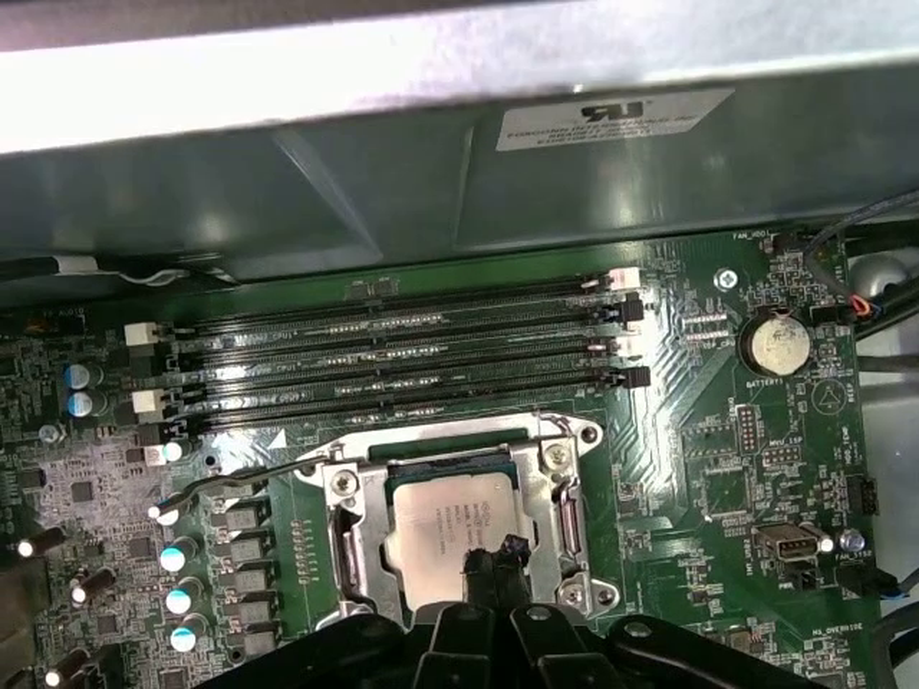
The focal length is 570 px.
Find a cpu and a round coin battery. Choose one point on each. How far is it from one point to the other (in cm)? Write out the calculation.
Cpu: at (438, 518), depth ≈ 18.4 cm
Round coin battery: at (781, 345), depth ≈ 18.8 cm
Offset across the image ≈ 12.7 cm
Depth offset = 18.8 − 18.4 = 0.4 cm
Distance = √(offset across the image² + depth offset²) = √(12.7² + 0.4²) = 12.7 cm
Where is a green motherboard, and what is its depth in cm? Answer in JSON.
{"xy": [688, 431], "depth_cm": 19.4}
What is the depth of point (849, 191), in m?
0.154
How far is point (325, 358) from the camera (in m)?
0.188
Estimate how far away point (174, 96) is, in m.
0.039
